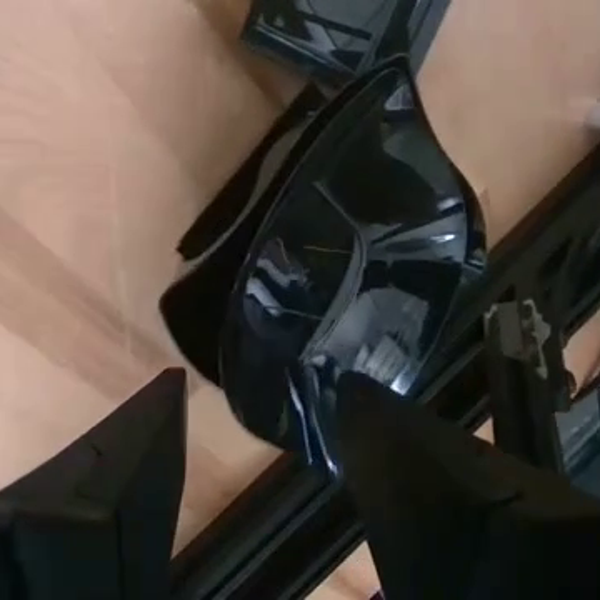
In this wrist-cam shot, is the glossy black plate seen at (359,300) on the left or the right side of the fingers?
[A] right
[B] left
A
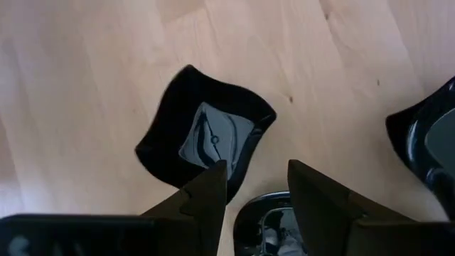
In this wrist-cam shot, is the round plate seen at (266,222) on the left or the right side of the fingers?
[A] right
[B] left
A
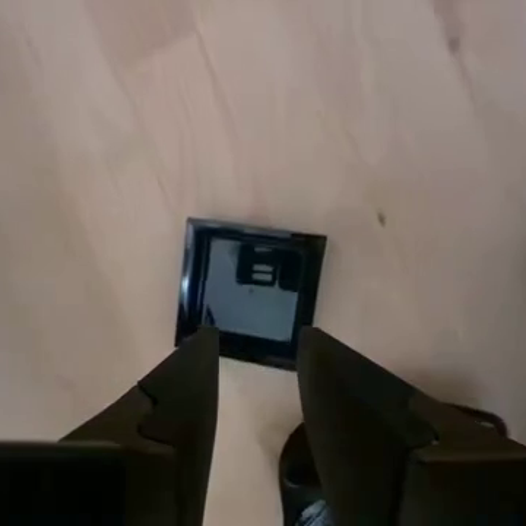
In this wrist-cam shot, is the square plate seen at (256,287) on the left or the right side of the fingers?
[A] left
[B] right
B
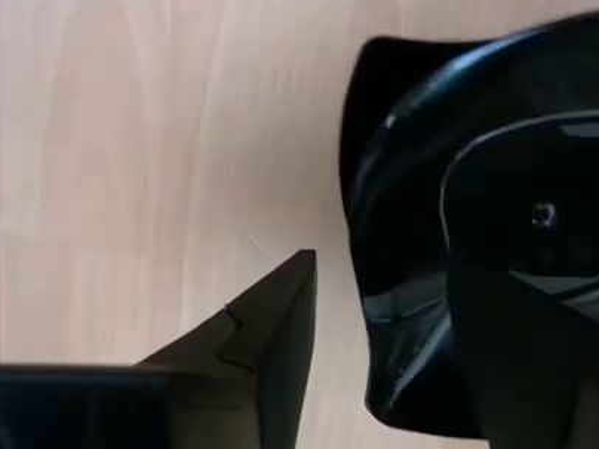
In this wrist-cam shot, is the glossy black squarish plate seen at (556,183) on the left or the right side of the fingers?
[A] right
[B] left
A
